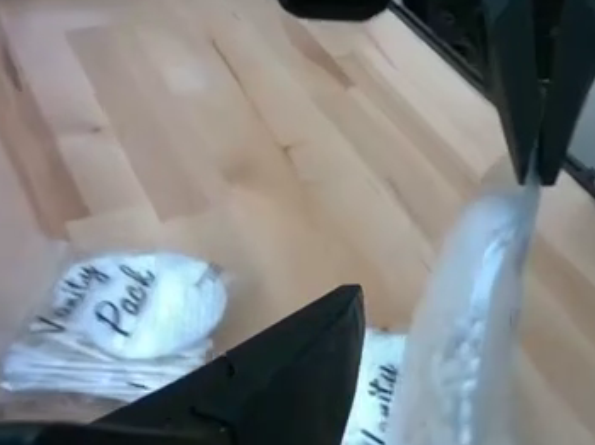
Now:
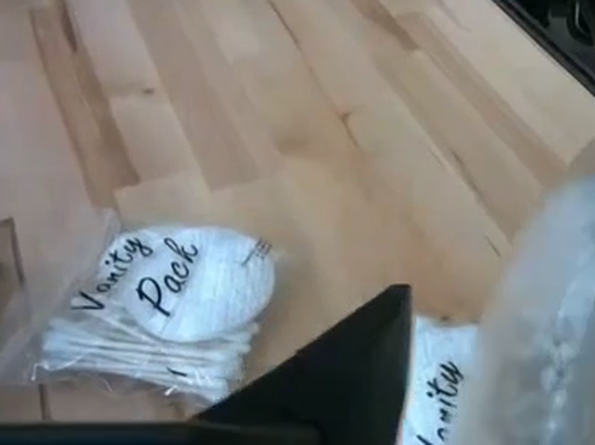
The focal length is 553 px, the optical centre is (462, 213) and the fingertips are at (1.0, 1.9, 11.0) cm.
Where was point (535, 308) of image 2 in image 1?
[453, 297]
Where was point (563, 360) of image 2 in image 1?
[476, 333]
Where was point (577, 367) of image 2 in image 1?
[485, 338]
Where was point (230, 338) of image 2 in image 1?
[186, 354]
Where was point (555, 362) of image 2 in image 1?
[469, 336]
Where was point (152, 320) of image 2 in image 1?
[111, 340]
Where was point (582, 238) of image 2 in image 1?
[485, 240]
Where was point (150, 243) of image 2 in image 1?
[106, 270]
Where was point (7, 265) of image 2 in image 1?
out of view
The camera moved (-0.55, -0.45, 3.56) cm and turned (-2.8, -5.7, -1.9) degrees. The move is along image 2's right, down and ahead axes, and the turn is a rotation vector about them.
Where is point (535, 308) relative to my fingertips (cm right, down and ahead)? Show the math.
Match in image 1: (453, 297)
Lens distortion: small
Corrected for the turn = (453, 297) rotated by (2.8, 5.7, 1.9) degrees = (506, 270)
Disparity in y = 270 - 308 = -38 px
Pixels from centre = 270 - 213 = 57 px
Depth = (focal length × move down - pixels from centre × move ahead) / disparity = (553 × (-0.45) - 57 × 3.56) / (-38) = (-248.85 - 202.92) / (-38) = -451.77 / (-38) = 11.9 cm
Right of the camera = (x - centre x) × depth / focal length = (535 - 462) × 11.9 / 553 = 1.6 cm
Down from the camera = (y - centre y) × depth / focal length = (308 - 213) × 11.9 / 553 = 2.0 cm
From the fingertips = (right, down, depth) - fingertips = (1.6, 2.0, 11.9) - (1.0, 1.9, 11.0) = (0.6, 0.1, 0.9) cm
Between the fingers? maybe
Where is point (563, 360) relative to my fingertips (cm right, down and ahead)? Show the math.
Match in image 1: (476, 333)
Lens distortion: small
Corrected for the turn = (476, 333) rotated by (2.8, 5.7, 1.9) degrees = (527, 307)
Disparity in y = 307 - 360 = -53 px
Pixels from centre = 307 - 213 = 94 px
Depth = (focal length × move down - pixels from centre × move ahead) / disparity = (553 × (-0.45) - 94 × 3.56) / (-53) = (-248.85 - 334.64) / (-53) = -583.49 / (-53) = 11.0 cm
Right of the camera = (x - centre x) × depth / focal length = (563 - 462) × 11.0 / 553 = 2.0 cm
Down from the camera = (y - centre y) × depth / focal length = (360 - 213) × 11.0 / 553 = 2.9 cm
From the fingertips = (right, down, depth) - fingertips = (2.0, 2.9, 11.0) - (1.0, 1.9, 11.0) = (1.0, 1.0, 0.0) cm
Between the fingers? yes
